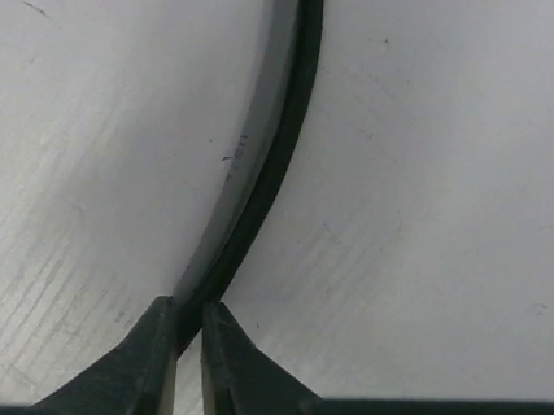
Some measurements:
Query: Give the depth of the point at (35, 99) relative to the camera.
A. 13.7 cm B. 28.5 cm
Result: A. 13.7 cm
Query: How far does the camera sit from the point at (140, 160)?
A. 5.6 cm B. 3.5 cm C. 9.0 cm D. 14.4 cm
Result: D. 14.4 cm
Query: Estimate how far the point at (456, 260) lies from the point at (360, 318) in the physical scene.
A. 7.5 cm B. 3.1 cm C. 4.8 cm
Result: B. 3.1 cm
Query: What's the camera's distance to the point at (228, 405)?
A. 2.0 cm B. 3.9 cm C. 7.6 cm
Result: C. 7.6 cm
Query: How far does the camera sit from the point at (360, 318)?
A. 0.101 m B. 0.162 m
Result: B. 0.162 m
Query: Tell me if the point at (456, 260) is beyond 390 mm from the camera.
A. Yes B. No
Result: B. No
